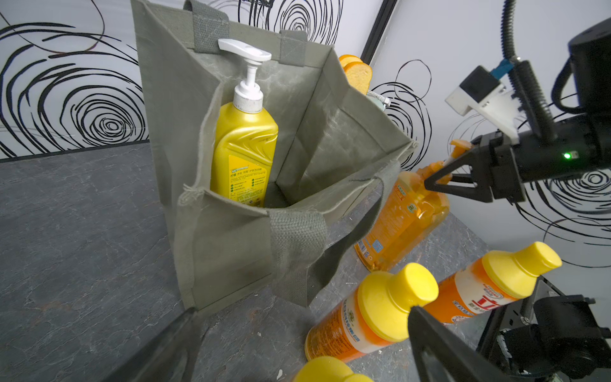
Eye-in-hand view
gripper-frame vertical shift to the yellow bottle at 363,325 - Down: 9.4 cm.
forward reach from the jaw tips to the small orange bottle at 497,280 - 11.8 cm.
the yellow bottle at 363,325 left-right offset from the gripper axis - Right: 5.3 cm.
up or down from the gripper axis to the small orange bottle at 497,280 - Down.
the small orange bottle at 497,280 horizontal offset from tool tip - Right: 22.9 cm.
